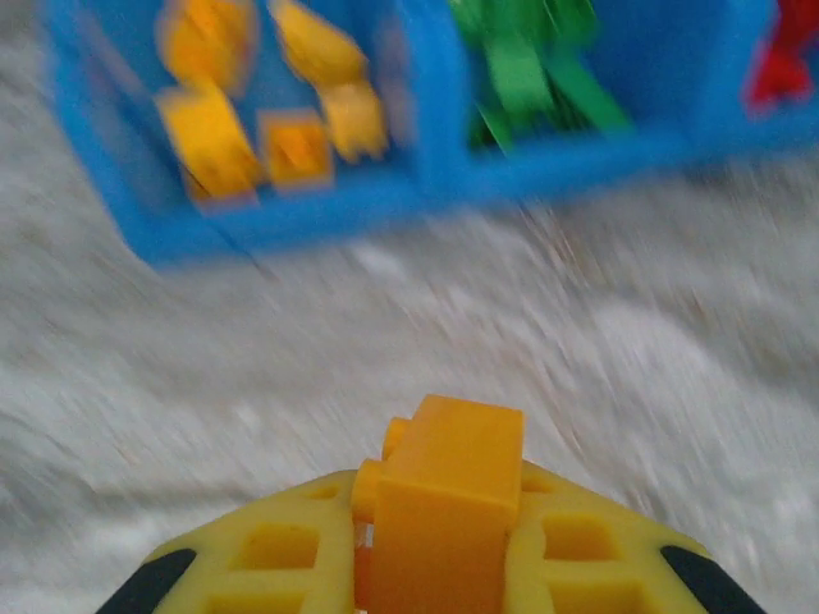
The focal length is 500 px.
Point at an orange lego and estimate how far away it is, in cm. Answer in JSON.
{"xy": [439, 502], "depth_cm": 6.5}
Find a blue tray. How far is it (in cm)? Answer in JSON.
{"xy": [675, 60], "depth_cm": 26.9}
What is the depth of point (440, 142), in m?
0.235
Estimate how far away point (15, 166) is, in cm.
30.0
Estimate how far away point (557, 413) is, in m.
0.283
